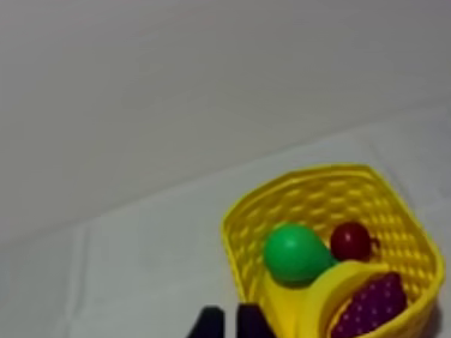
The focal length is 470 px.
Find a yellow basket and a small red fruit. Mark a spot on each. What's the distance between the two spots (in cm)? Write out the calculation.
Yellow basket: at (320, 197), depth ≈ 52.2 cm
Small red fruit: at (354, 243), depth ≈ 49.5 cm
Offset in the image plane ≈ 6.1 cm
Depth offset = 52.2 − 49.5 = 2.7 cm
Straight-line distance = √(offset in the image plane² + depth offset²) = √(6.1² + 2.7²) = 6.7 cm
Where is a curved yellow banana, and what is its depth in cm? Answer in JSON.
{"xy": [340, 282], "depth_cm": 47.4}
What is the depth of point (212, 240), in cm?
61.5
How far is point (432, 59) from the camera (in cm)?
67.1
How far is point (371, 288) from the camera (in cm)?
43.7
